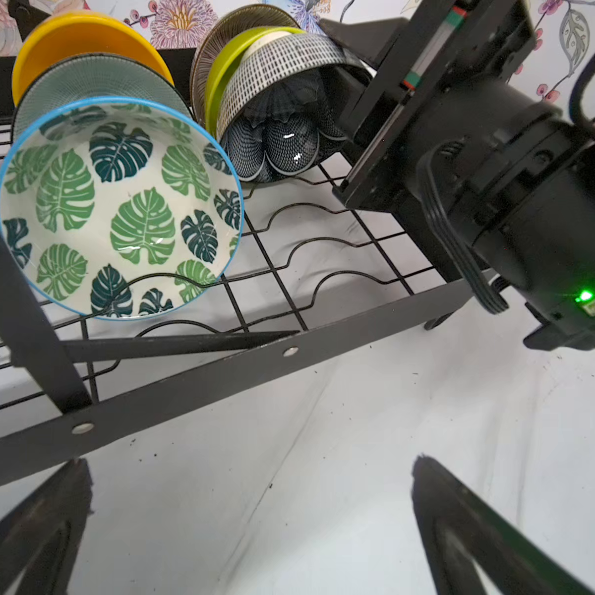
| fingertips → the aqua bowl @ (89,77) (millimeters) | 201 |
| end effector lateral offset to the leaf-print bowl @ (116,206) (millimeters; count right as positive) | -84 |
| required fingertip move to reach the yellow bowl @ (85,41) (millimeters; count right and down and forward as positive) | [-104, -125, 198] |
| forward gap from fingertips along the gripper's axis to the leaf-print bowl @ (116,206) (millimeters) | 153 |
